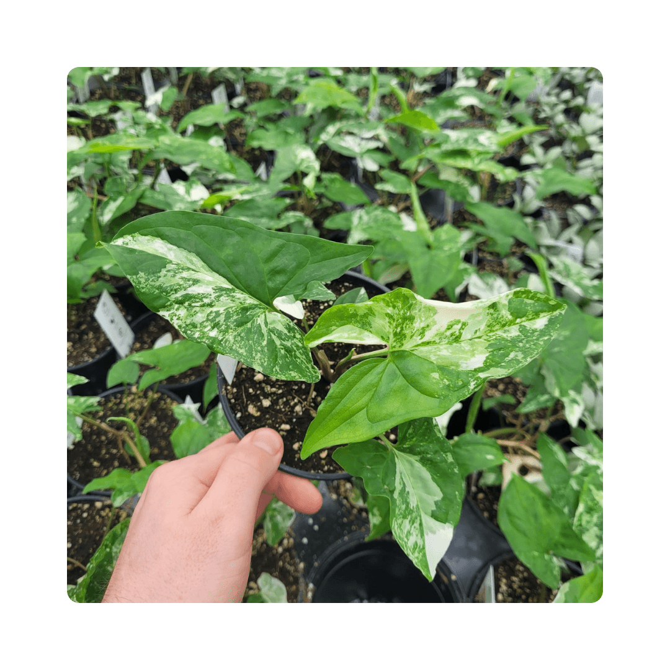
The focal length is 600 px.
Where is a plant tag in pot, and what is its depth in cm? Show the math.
Location: (114, 324)
Edge pixels: (100, 294), (128, 353)
Apparent size = sqrt((128 - 100)^2 + (353 - 294)^2) = 65 px
Physical size: about 5.7 cm
Depth = focal length * physical size / apparent size = 600 * 5.7 / 65 = 52.6 cm
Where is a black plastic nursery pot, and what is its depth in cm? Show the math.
Location: (286, 429)
Edge pixels: (281, 469), (345, 273)
Apparent size = sqrt((345 - 281)^2 + (469 - 273)^2) = 206 px
Physical size: about 11.9 cm
Depth = focal length * physical size / apparent size = 600 * 11.9 / 206 = 34.7 cm
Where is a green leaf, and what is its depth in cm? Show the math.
Location: (229, 282)
Edge pixels: (108, 244), (301, 332)
Apparent size = sqrt((301 - 108)^2 + (332 - 244)^2) = 212 px
Physical size: about 9.6 cm
Depth = focal length * physical size / apparent size = 600 * 9.6 / 212 = 27.2 cm
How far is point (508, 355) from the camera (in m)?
0.258
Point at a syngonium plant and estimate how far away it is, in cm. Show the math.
Location: (366, 386)
Edge pixels: (134, 222), (503, 456)
Apparent size = sqrt((503 - 134)^2 + (456 - 222)^2) = 437 px
Physical size: about 19.7 cm
Depth = focal length * physical size / apparent size = 600 * 19.7 / 437 = 27.0 cm
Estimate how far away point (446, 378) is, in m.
0.255
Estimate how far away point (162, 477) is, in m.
0.320
